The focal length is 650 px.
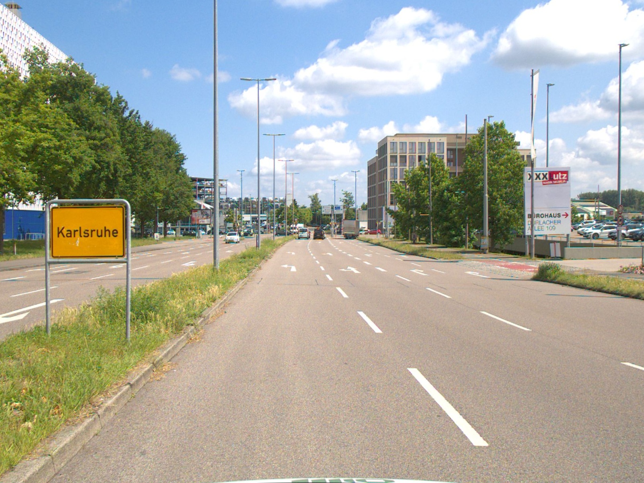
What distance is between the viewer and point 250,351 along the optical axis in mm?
8231

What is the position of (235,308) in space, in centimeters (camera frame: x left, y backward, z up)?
(175, -1319, -130)

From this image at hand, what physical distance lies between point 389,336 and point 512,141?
45844 millimetres

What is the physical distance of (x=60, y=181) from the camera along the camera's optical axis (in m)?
44.3

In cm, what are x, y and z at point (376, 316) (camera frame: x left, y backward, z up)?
(-103, -1246, -137)

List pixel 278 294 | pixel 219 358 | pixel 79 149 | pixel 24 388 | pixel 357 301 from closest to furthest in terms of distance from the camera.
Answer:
1. pixel 24 388
2. pixel 219 358
3. pixel 357 301
4. pixel 278 294
5. pixel 79 149

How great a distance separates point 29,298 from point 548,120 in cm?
5126

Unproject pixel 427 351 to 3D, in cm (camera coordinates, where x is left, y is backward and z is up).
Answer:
(-140, -868, -140)

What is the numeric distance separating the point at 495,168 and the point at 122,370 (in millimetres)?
47623

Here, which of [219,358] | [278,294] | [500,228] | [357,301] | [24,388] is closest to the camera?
[24,388]

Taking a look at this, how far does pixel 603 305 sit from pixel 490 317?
4.49 metres

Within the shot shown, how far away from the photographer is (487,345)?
30.8 feet

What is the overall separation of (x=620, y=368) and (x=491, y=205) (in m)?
43.9

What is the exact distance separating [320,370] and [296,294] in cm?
983

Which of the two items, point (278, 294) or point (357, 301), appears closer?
point (357, 301)

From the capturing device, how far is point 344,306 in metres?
14.3

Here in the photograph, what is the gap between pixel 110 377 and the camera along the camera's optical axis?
5686 millimetres

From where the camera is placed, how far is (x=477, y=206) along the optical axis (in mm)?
54293

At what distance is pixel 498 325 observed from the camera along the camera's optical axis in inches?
459

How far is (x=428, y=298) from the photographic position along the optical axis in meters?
16.5

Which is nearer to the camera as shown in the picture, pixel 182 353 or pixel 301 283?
pixel 182 353

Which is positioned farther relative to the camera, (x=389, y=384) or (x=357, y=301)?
(x=357, y=301)

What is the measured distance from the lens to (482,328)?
36.8 feet
